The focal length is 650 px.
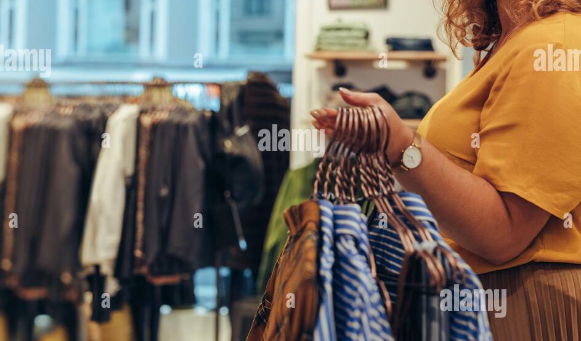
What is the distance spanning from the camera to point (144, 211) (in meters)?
2.72

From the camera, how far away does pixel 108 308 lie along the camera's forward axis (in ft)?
9.27

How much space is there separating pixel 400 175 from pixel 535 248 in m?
0.25

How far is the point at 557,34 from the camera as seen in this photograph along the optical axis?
2.84 feet

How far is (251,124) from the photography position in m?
2.97

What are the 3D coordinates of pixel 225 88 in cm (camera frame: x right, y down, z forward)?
(-29, -36, 285)

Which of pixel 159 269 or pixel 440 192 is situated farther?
pixel 159 269

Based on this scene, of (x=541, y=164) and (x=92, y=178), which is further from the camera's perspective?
(x=92, y=178)

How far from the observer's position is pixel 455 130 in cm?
96

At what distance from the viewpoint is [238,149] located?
2750mm

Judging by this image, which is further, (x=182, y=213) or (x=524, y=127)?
(x=182, y=213)

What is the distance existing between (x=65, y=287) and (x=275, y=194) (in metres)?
1.03

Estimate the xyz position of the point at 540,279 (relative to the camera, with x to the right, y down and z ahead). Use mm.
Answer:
(354, 154, 921)

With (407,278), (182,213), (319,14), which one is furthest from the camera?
(319,14)

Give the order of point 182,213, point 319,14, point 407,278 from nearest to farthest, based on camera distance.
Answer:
1. point 407,278
2. point 182,213
3. point 319,14

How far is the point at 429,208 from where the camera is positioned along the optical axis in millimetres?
843

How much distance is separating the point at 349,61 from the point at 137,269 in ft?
4.87

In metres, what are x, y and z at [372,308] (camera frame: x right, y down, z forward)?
(0.09, 0.15, 0.71)

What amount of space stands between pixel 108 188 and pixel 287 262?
6.76 ft

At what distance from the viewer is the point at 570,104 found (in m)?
0.82

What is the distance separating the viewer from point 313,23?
3404mm

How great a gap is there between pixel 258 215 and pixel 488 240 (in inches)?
87.9

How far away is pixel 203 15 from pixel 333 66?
12.9 feet
